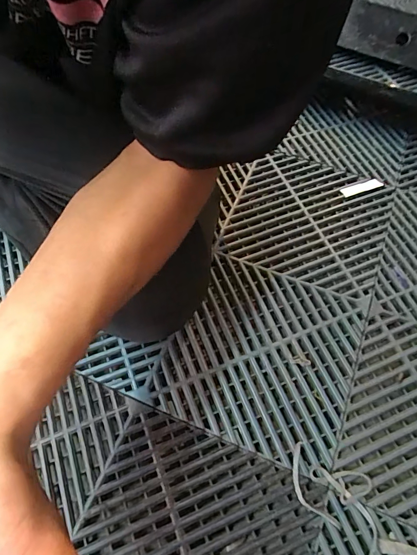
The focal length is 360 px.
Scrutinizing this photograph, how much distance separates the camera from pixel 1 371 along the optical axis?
18.7cm

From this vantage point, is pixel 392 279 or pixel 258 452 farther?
pixel 392 279

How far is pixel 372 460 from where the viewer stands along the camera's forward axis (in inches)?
13.73

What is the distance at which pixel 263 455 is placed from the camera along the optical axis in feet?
1.139

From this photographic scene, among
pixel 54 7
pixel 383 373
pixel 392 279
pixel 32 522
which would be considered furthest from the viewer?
pixel 392 279

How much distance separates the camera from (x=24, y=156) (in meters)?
0.353

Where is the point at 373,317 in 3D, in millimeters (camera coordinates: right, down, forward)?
(191, 47, 412)

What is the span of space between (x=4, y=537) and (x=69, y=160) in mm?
303

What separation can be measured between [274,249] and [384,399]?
0.212 m

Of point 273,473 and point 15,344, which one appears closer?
point 15,344

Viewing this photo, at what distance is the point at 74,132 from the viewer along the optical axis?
343 millimetres

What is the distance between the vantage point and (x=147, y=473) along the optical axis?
0.340 m

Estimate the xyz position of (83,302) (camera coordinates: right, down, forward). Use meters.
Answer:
(-0.076, 0.015, 0.217)

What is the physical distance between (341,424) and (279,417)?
0.062 metres

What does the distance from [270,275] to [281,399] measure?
5.75 inches

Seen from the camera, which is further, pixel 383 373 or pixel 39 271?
pixel 383 373

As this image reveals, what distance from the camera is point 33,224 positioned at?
0.369 metres

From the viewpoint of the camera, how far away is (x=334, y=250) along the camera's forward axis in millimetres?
457

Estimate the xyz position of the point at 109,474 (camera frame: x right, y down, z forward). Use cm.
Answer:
(-9.5, 18.9, 34.0)

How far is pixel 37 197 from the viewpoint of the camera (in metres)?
0.354

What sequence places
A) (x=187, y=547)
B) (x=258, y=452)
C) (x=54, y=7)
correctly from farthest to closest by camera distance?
1. (x=258, y=452)
2. (x=187, y=547)
3. (x=54, y=7)

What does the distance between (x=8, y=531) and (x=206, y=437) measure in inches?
8.76

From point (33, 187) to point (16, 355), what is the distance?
0.726 ft
